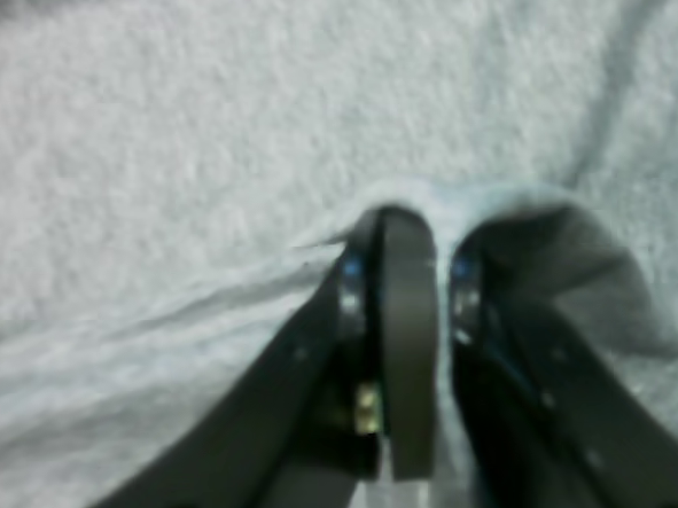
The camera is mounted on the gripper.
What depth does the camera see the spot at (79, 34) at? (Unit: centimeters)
22.5

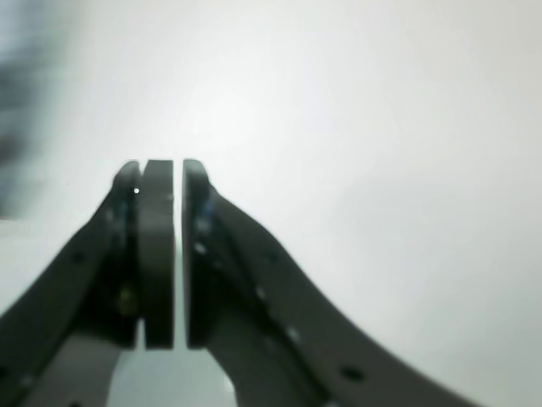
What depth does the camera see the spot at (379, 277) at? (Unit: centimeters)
18.2

